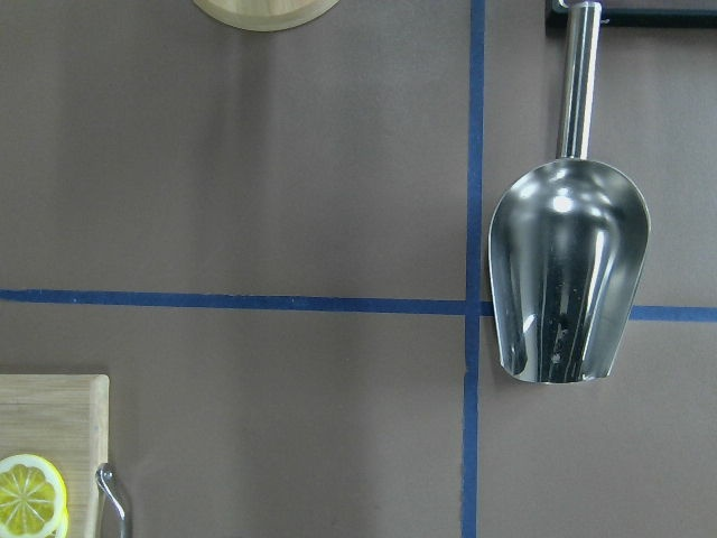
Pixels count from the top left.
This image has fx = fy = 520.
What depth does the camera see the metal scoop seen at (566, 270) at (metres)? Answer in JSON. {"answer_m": 0.327}
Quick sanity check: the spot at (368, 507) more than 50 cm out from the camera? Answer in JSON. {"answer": false}
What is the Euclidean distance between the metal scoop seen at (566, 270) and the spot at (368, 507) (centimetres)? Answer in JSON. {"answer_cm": 20.8}
